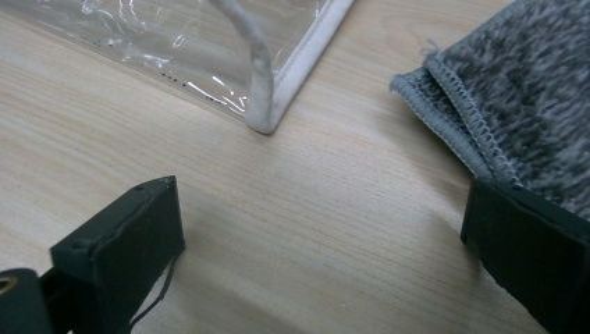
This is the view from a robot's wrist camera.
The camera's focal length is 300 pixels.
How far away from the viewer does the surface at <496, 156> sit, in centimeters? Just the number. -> 8.8
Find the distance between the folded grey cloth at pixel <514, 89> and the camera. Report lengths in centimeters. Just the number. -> 8.5
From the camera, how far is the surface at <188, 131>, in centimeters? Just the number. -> 11.7
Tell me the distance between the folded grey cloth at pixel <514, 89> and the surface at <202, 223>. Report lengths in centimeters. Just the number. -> 10.2
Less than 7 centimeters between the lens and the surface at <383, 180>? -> No
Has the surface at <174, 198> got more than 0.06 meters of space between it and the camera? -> Yes
